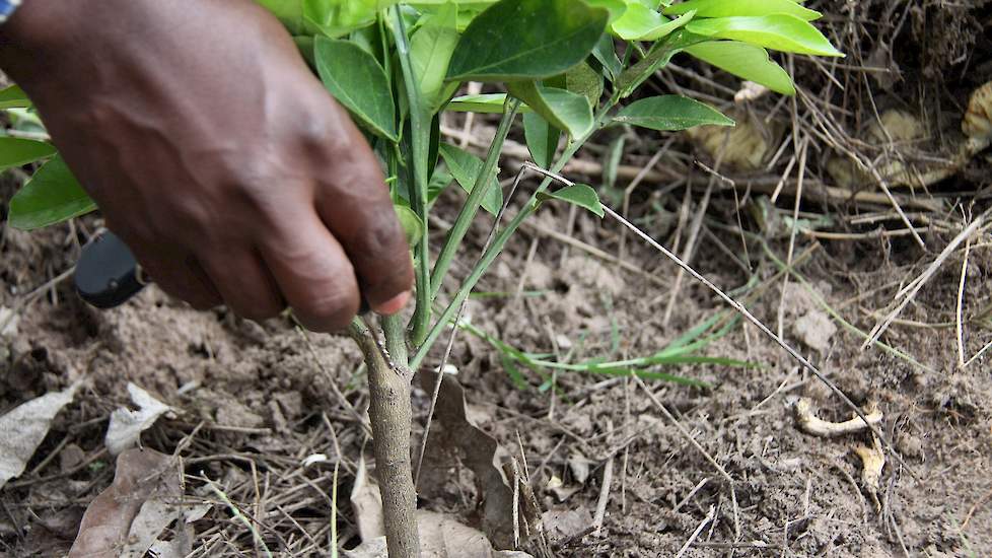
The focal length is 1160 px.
* **estimated width of the black tool handle:** 0.8 inches
* **the green stem at <417, 176> or the black tool handle farther away:** The black tool handle
* **foreground pick, the green leaf at <769, 32> vs the plant debris at <833, 427>:** The green leaf
